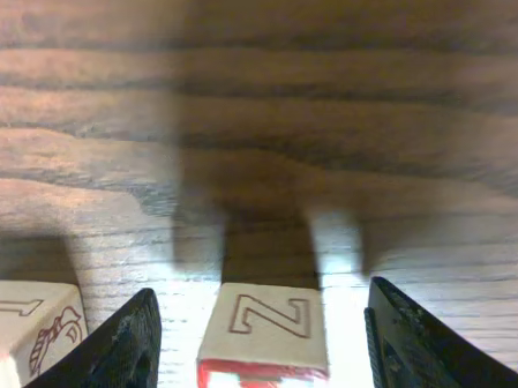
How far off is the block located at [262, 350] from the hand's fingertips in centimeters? 1.1
